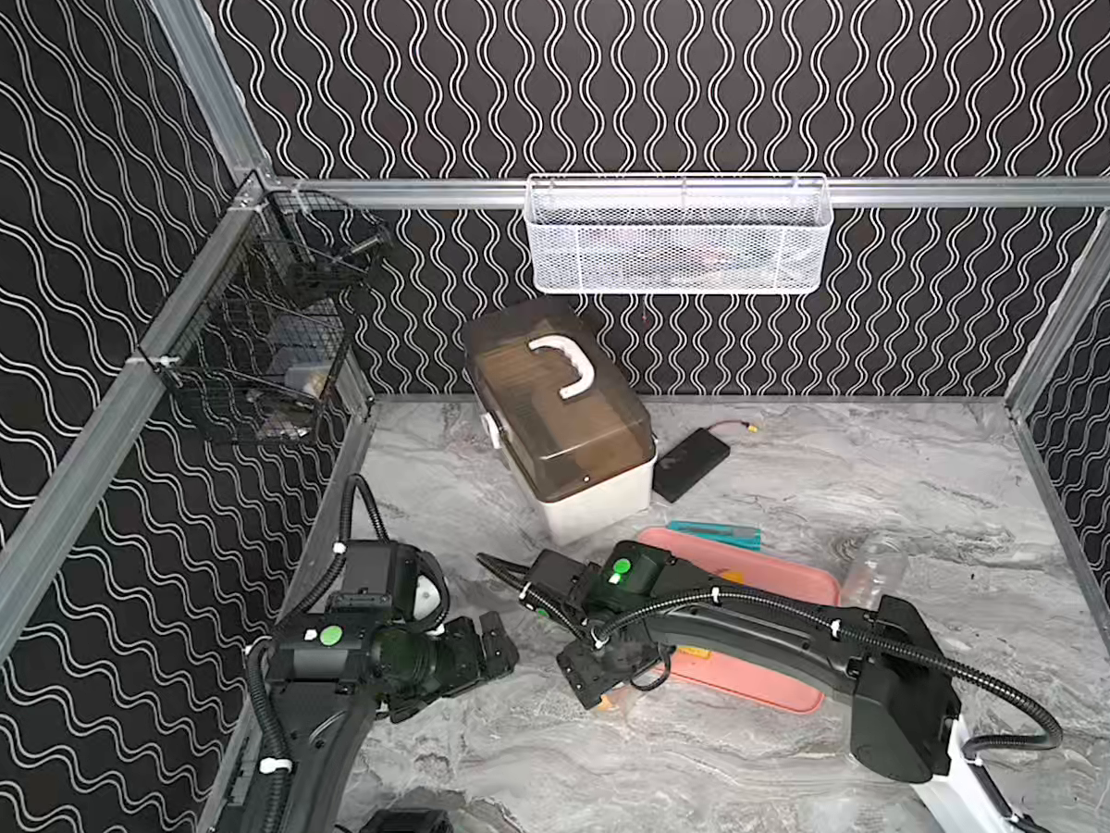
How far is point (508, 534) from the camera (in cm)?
105.5
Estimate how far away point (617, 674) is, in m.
0.722
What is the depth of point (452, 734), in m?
0.866
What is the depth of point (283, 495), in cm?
102.6
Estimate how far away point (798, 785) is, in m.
0.832
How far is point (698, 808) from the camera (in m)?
0.813
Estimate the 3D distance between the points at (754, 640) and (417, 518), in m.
0.701
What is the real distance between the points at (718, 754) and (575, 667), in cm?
24.1
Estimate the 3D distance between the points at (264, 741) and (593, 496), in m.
0.523
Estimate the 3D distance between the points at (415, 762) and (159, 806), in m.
0.271
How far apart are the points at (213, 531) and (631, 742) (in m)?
0.585
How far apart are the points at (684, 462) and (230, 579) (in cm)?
65.4
